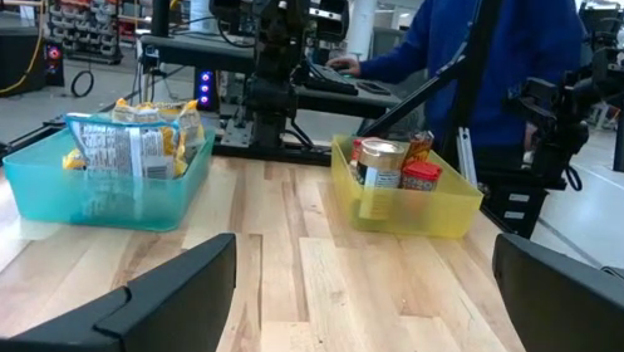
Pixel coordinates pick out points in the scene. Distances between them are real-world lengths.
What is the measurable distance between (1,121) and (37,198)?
3623mm

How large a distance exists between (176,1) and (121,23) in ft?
13.177

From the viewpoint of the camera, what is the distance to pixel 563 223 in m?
2.946

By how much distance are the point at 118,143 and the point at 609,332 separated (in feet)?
1.490

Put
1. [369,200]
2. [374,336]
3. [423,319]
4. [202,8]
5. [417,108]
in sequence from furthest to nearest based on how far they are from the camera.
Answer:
[202,8] → [417,108] → [369,200] → [423,319] → [374,336]

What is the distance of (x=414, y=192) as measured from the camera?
52.2 centimetres

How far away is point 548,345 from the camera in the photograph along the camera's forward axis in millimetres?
83

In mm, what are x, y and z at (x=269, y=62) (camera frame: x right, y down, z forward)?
(-69, -187, 677)

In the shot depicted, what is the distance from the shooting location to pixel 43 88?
436.8cm

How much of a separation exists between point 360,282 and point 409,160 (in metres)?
0.232

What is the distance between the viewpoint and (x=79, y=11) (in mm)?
4479

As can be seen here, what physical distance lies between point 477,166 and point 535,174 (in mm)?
136

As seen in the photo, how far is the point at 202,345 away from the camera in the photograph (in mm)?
86

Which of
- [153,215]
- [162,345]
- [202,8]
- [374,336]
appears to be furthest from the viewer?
[202,8]

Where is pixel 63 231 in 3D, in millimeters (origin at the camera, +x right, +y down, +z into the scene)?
(-264, 60, 445)

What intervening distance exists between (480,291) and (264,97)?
463 mm

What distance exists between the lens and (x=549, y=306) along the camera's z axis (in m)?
0.082

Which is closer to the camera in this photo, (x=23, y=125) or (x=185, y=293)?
(x=185, y=293)

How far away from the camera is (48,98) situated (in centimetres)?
410.5

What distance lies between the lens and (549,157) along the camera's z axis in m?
0.831

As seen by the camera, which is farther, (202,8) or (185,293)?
(202,8)

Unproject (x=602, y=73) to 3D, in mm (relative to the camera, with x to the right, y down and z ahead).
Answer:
(448, -158, 600)

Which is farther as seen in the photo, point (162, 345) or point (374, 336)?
point (374, 336)
